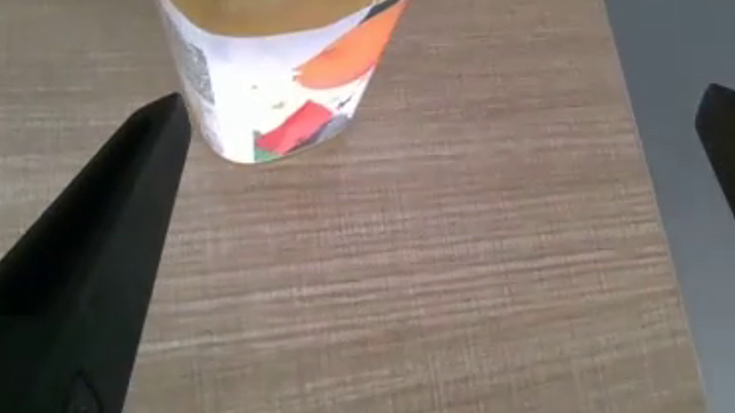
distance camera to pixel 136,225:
4 inches
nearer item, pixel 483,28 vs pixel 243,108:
Pixel 243,108
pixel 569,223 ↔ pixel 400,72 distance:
4 inches
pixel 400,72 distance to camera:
11 inches
